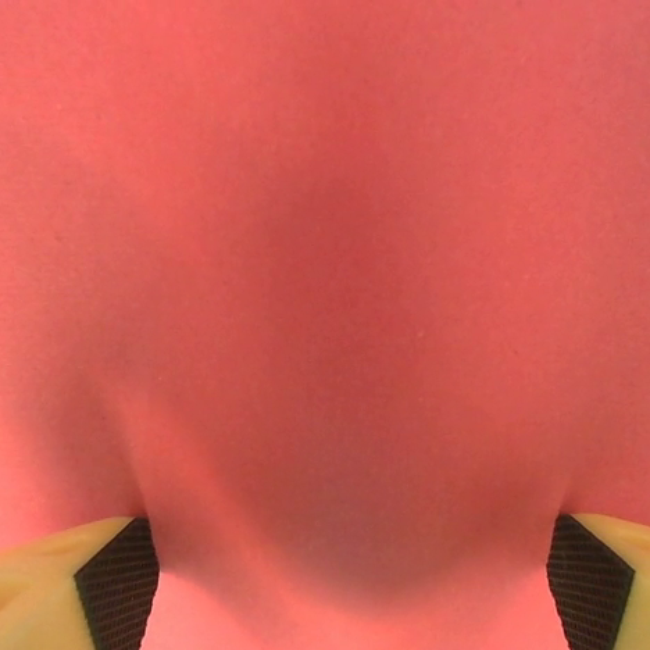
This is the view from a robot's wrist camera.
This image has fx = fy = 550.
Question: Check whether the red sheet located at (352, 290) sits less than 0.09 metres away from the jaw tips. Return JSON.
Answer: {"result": true}

